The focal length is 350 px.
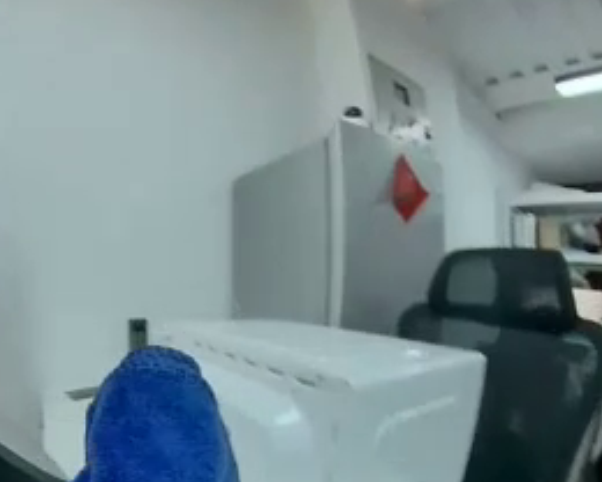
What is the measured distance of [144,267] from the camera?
3.533 feet

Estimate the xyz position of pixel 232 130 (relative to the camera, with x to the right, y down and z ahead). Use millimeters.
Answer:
(-239, -425, 1371)

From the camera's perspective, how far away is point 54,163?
923 millimetres

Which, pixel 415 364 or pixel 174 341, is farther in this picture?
pixel 174 341

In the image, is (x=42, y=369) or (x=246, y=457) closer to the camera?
(x=246, y=457)

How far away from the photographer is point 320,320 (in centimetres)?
94.2

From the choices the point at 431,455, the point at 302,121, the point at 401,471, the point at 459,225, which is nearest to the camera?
the point at 401,471

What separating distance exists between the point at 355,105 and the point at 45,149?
124.0 centimetres

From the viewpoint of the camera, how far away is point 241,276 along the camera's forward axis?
1250 millimetres

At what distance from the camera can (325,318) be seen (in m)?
0.93

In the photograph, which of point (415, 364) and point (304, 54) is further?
point (304, 54)

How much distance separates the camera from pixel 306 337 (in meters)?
0.51

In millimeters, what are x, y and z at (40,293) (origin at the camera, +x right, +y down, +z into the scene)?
(-754, 118, 839)

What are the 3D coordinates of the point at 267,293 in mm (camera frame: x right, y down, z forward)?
(-102, 162, 1128)

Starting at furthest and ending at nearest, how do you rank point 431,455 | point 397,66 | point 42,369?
1. point 397,66
2. point 42,369
3. point 431,455

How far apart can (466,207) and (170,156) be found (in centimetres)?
168.2

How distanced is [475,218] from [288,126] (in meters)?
1.39

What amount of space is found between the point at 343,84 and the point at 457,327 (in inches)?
46.85

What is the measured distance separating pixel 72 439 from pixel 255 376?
1.689 ft

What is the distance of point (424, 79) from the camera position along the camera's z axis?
6.444 feet

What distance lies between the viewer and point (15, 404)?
2.372ft

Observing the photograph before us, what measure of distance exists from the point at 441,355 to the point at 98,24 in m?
1.39

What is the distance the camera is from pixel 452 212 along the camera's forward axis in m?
2.02
